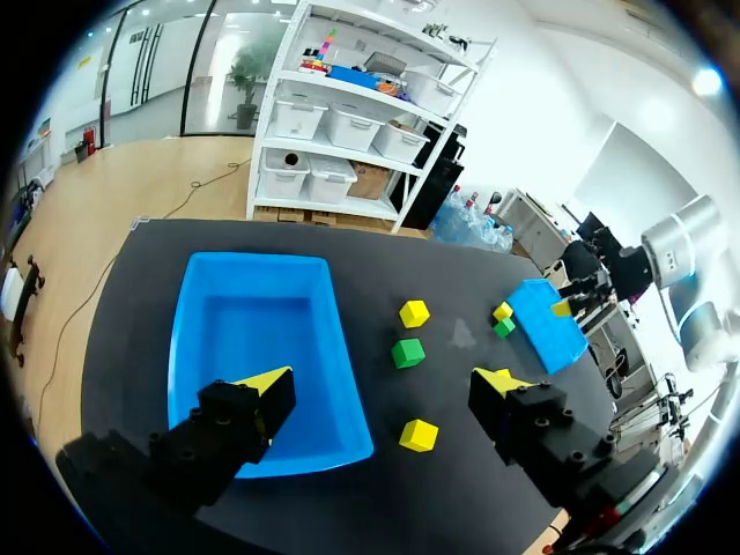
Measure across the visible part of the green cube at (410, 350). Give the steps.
True size ≈ 4.1 cm
Edges: (393, 357), (422, 347)
Size in the image = √((422 − 393)² + (357 − 347)²) = 31 px
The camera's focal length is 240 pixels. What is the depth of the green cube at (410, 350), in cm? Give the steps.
Depth = focal length × true size ÷ size in the image = 240 × 4.1 ÷ 31 = 31.7 cm
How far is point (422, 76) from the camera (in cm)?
110.1
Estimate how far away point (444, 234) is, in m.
2.020
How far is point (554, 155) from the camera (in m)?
2.130
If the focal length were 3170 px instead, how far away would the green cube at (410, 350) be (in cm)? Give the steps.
Depth = focal length × true size ÷ size in the image = 3170 × 4.1 ÷ 31 = 419.3 cm
